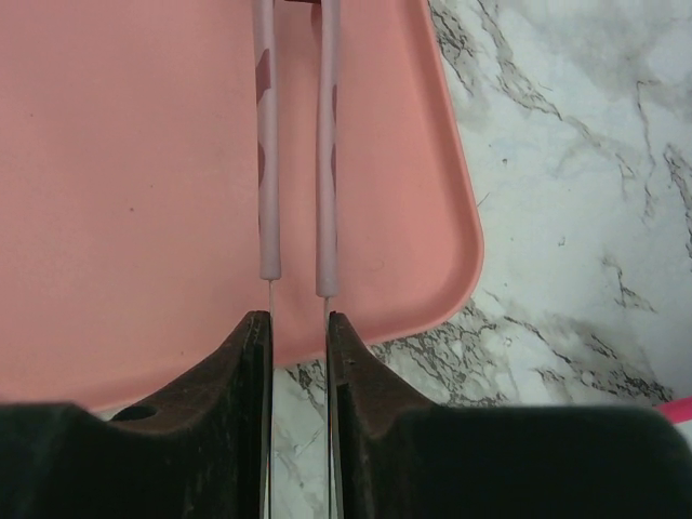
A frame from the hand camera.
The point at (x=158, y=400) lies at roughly 0.077 metres from the camera.
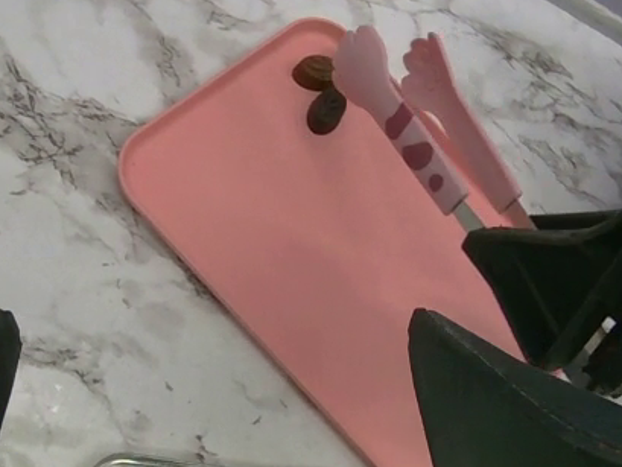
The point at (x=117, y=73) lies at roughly 0.425 metres from the camera.
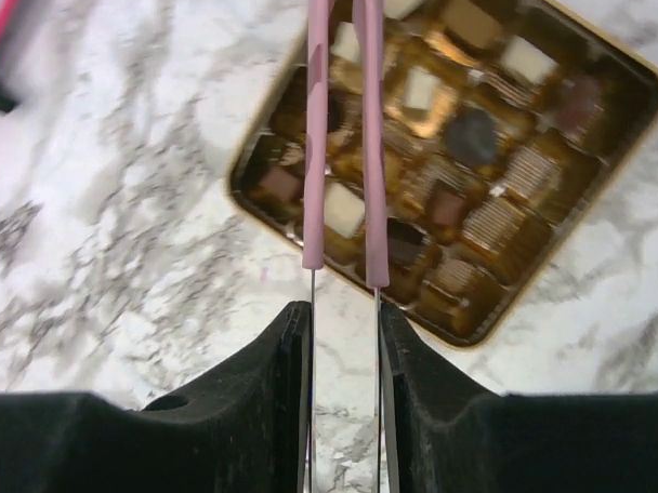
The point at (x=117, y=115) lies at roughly 0.344 metres from the camera.
